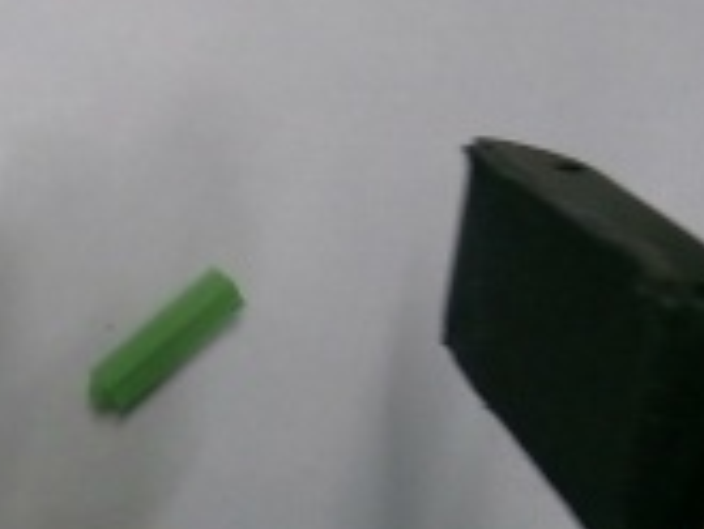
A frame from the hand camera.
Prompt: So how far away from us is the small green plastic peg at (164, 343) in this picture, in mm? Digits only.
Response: 124

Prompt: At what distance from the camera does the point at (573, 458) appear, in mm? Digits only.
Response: 91

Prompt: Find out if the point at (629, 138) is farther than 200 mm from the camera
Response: no

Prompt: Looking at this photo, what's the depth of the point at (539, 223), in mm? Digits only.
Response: 95

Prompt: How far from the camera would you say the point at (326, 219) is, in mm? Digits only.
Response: 143

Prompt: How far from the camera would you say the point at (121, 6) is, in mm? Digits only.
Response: 139

